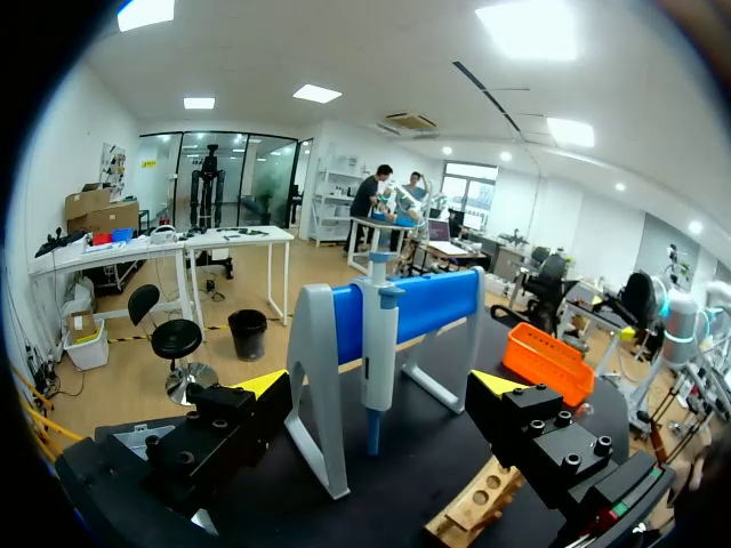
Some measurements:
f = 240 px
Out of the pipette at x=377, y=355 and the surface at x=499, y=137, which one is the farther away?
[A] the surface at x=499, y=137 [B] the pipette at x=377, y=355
A
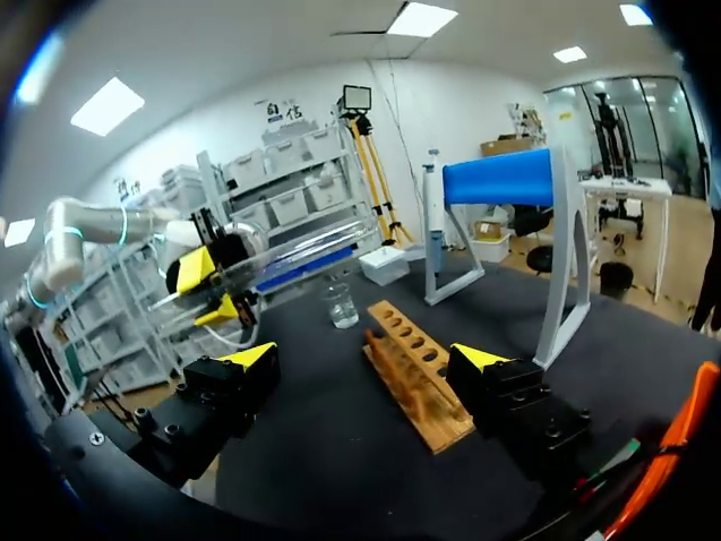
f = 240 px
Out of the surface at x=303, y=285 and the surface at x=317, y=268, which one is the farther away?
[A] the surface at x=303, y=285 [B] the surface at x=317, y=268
A
